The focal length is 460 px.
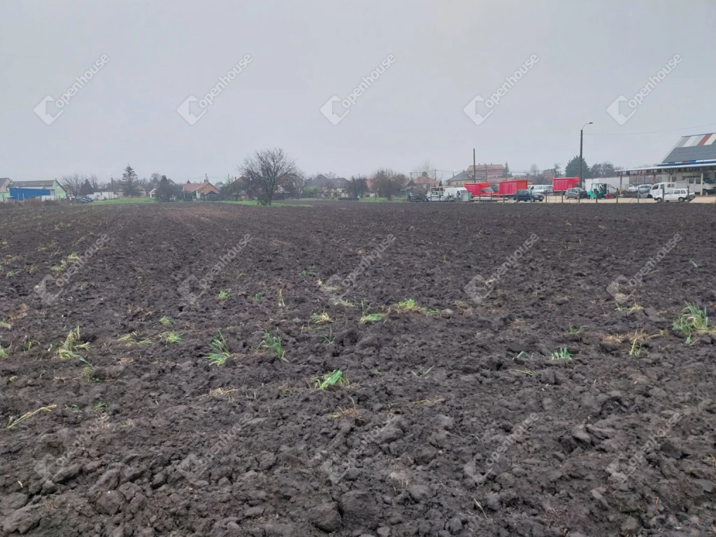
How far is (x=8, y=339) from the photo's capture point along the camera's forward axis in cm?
601

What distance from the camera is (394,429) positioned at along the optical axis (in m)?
3.54

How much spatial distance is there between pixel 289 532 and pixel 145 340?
398cm

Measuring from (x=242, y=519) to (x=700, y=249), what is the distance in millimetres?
12022

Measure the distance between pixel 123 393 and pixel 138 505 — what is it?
1793 millimetres

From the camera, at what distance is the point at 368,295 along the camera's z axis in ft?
26.0

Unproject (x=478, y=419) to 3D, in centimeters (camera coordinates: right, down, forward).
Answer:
(97, 122, 368)

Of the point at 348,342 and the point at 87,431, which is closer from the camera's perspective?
the point at 87,431

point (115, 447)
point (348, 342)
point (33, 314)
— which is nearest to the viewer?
point (115, 447)

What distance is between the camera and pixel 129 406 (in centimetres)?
408

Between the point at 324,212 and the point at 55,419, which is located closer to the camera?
the point at 55,419

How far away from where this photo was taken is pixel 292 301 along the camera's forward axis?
25.0 feet

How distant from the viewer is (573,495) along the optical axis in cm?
278

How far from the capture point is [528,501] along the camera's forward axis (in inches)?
108

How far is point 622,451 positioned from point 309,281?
6674 millimetres

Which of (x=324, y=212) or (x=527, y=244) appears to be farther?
(x=324, y=212)

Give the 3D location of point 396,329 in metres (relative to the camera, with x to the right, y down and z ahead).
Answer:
(0.50, 0.80, 5.93)

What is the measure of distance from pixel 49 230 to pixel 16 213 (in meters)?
26.2

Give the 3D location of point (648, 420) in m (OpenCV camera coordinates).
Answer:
(2.26, 1.18, 3.55)

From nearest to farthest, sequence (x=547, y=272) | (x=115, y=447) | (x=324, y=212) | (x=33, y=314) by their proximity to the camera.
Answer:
(x=115, y=447)
(x=33, y=314)
(x=547, y=272)
(x=324, y=212)

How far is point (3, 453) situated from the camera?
11.1ft

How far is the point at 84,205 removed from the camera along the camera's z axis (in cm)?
6475

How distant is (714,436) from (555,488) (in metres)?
1.38
